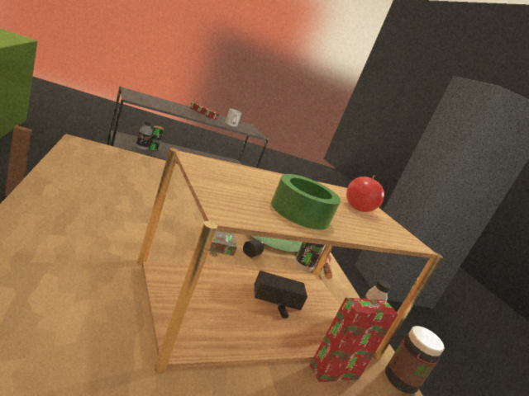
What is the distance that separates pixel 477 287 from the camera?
3526 millimetres

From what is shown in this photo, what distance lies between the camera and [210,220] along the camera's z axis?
0.510 meters

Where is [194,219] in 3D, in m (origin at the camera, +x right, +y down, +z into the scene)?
(-0.195, 0.061, 1.071)

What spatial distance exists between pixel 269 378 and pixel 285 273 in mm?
340

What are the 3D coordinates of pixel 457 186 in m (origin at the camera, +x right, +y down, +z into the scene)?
(1.196, -0.074, 2.381)

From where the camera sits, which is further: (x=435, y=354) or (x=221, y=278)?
(x=221, y=278)

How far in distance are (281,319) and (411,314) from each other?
2140 millimetres

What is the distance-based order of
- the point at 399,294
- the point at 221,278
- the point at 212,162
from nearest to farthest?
the point at 212,162, the point at 221,278, the point at 399,294

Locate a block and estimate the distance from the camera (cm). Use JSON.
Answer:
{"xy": [280, 290], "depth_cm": 82.0}

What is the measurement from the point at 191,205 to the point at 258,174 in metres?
0.432

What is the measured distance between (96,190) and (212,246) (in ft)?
1.171

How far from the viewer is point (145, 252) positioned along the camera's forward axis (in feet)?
2.597

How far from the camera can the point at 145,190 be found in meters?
1.125

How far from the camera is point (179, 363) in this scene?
60.0cm

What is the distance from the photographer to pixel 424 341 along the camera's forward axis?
2.328ft

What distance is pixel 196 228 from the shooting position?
1027 millimetres

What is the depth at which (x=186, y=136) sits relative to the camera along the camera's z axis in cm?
460.0

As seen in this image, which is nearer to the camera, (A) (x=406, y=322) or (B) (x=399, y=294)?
(A) (x=406, y=322)
